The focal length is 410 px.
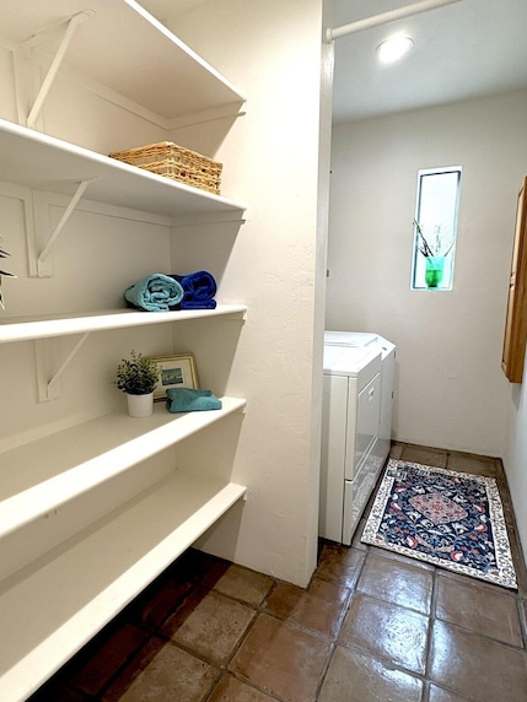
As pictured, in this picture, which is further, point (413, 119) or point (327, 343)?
point (413, 119)

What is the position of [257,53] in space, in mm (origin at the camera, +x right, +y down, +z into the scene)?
(-37, -1140, 1590)

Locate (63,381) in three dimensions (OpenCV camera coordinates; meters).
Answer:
(-0.72, 0.11, 1.39)

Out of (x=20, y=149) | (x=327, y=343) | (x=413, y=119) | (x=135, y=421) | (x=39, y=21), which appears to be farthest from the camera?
(x=413, y=119)

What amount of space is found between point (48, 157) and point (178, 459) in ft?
4.85

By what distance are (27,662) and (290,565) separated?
3.73 ft

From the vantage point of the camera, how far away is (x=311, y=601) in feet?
5.76

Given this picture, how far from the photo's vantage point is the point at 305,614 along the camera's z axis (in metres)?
1.69

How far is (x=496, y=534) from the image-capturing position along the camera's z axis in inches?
91.2

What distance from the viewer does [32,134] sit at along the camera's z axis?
32.6 inches

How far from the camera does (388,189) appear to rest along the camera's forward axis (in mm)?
3329

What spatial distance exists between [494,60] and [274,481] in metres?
2.59

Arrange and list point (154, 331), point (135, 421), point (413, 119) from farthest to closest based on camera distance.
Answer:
point (413, 119) > point (154, 331) > point (135, 421)

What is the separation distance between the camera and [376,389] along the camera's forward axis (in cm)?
251

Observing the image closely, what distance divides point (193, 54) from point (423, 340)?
8.78ft

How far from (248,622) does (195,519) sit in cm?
45

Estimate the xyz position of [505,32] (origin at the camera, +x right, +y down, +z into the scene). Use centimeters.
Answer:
(116, -156, 219)

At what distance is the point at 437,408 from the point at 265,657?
2.40 m

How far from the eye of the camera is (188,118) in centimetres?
176

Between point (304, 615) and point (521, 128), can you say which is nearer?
point (304, 615)

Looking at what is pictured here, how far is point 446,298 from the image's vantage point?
3.27 meters

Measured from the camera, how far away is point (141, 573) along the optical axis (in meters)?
1.29

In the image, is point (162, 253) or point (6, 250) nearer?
point (6, 250)
